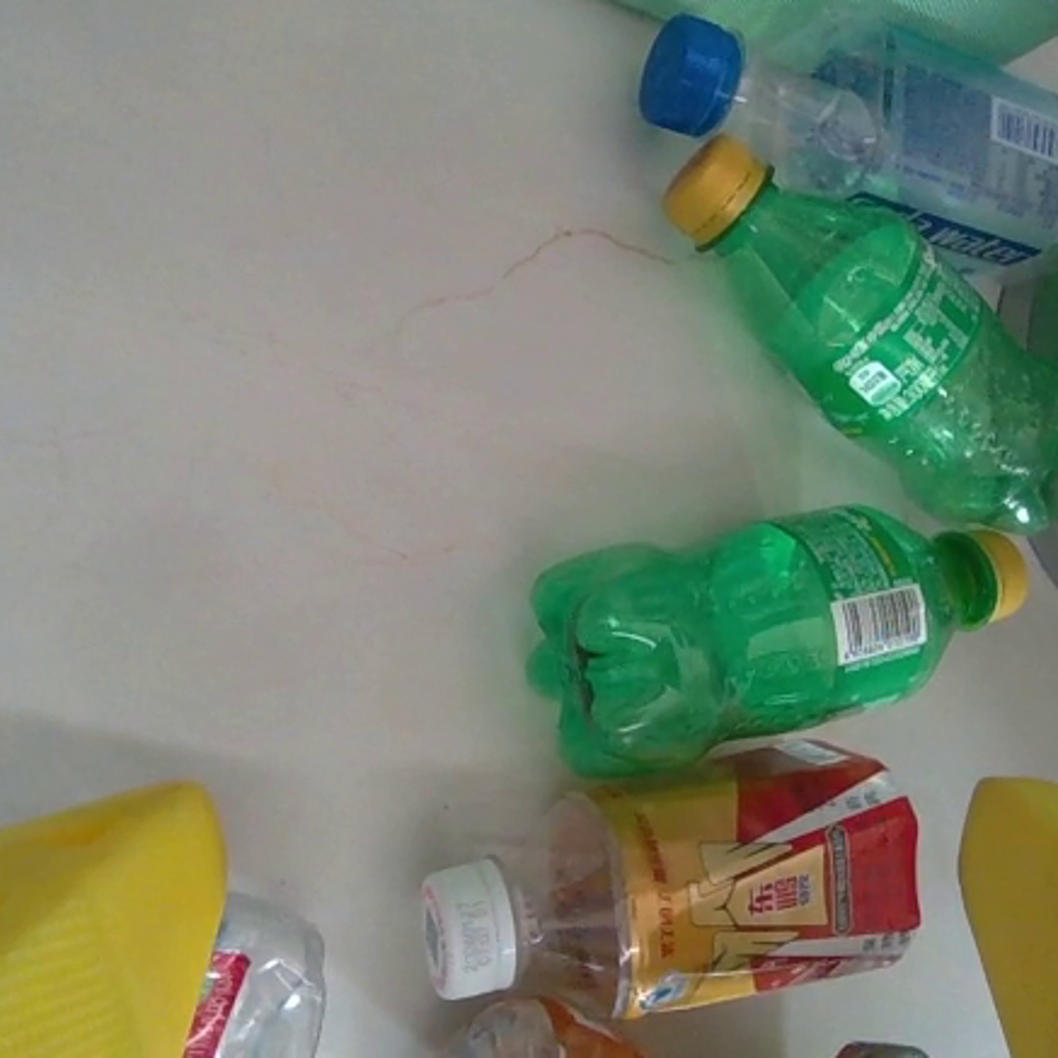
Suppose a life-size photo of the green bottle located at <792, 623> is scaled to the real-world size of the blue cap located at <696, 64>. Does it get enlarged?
no
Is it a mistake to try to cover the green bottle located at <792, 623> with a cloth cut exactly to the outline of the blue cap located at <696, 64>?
yes
